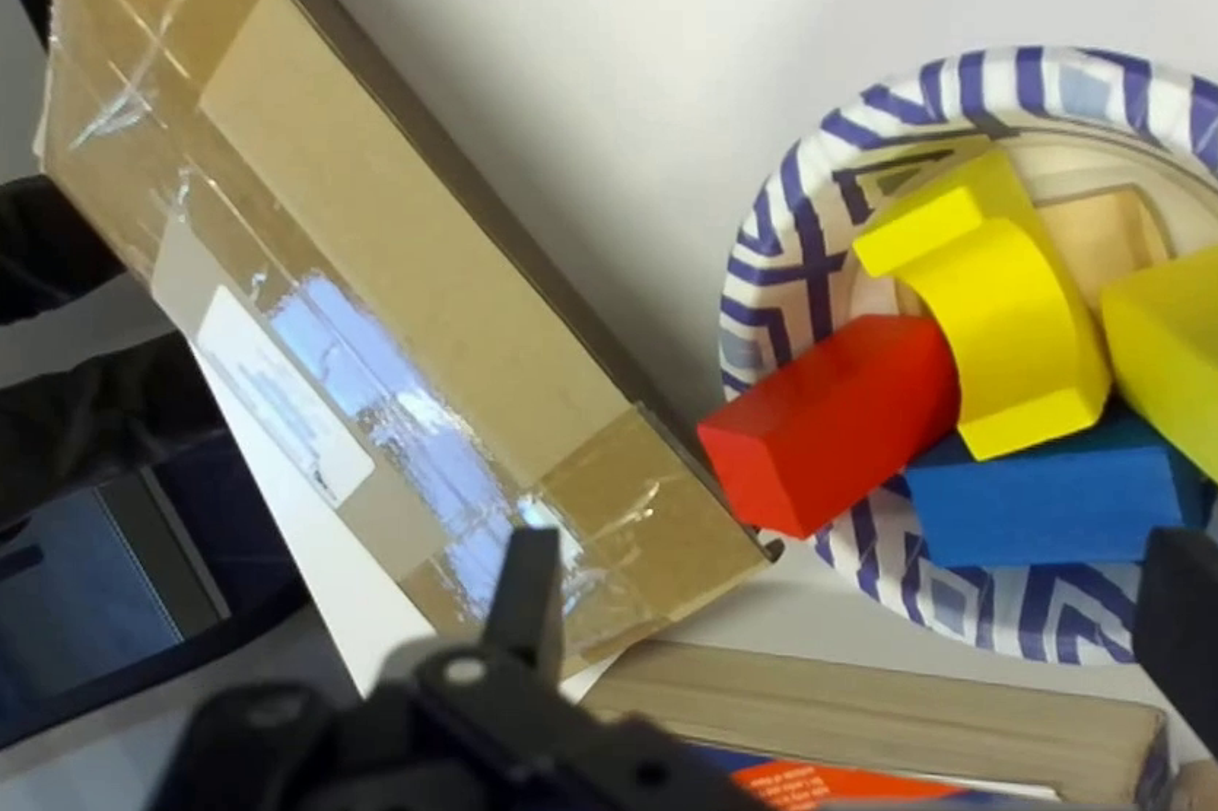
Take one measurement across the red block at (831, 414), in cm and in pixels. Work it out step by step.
Actual span: about 3.8 cm
Edges: (795, 358), (879, 486)
Span in the image = sqrt((879 - 795)^2 + (486 - 358)^2) = 153 px
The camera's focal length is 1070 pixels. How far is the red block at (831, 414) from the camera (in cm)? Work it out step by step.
Depth = focal length * actual span / span in the image = 1070 * 3.8 / 153 = 26.6 cm
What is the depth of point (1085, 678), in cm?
31.2
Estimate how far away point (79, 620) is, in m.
2.762
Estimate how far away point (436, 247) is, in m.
0.277
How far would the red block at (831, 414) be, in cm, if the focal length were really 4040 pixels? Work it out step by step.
Depth = focal length * actual span / span in the image = 4040 * 3.8 / 153 = 100.3 cm
